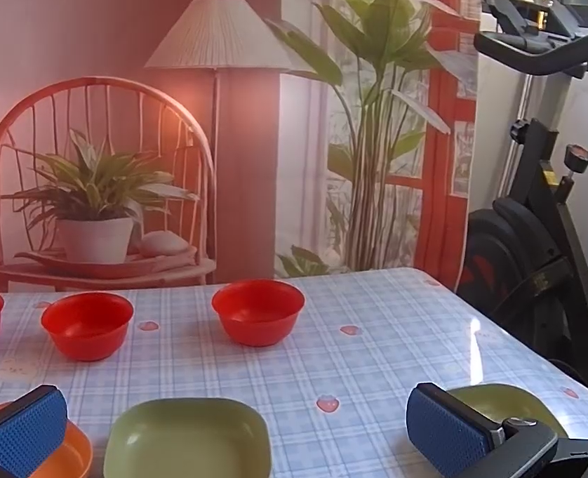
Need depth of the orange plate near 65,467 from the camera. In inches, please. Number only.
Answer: 17.0
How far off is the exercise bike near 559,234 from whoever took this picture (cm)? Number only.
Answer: 92.6
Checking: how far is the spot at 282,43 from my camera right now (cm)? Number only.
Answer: 87.1
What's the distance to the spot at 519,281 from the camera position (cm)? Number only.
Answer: 103.0
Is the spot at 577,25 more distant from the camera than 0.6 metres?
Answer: Yes
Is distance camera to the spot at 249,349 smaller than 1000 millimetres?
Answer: Yes
